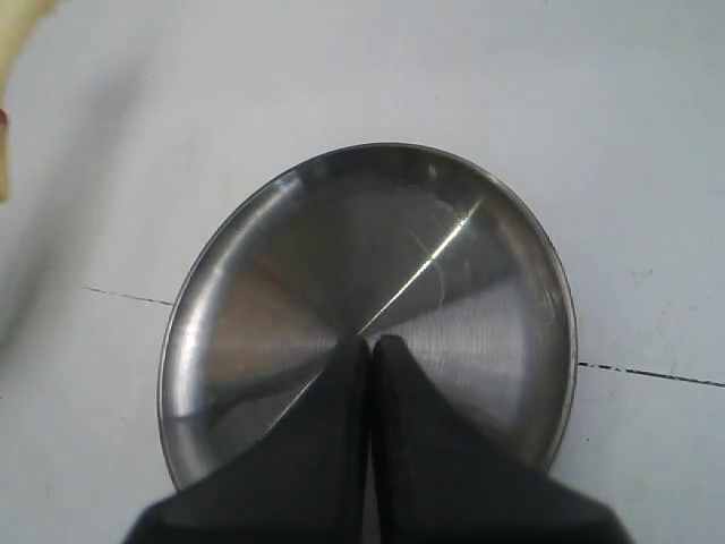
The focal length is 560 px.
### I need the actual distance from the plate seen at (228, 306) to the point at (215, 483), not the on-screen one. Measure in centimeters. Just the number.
32.4

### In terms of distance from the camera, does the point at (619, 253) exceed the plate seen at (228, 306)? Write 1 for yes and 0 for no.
0

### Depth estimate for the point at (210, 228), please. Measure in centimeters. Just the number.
41.9

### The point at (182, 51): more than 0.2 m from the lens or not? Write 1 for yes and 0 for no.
1

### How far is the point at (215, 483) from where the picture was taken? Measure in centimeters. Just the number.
6.3

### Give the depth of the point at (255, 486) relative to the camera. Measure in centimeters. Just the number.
6.2

